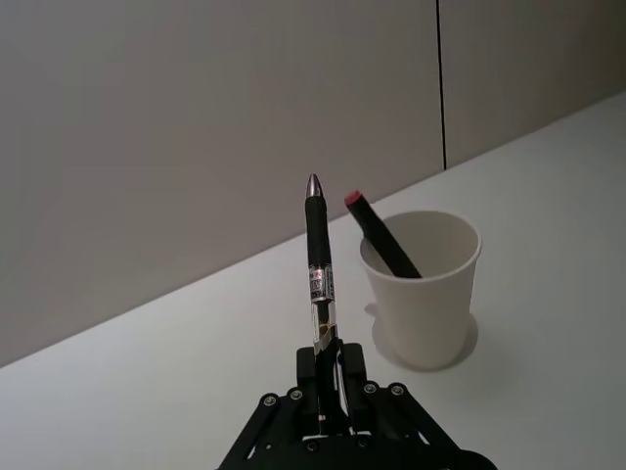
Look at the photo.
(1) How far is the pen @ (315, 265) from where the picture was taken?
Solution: Estimated at 7.0 inches.
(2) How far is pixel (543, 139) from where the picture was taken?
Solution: Estimated at 23.6 inches.
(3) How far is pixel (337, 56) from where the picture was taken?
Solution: Estimated at 17.6 inches.
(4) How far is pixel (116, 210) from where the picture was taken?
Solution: Estimated at 16.4 inches.
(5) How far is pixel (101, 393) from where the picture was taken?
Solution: Estimated at 14.1 inches.
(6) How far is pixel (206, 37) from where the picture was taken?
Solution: Estimated at 15.1 inches.
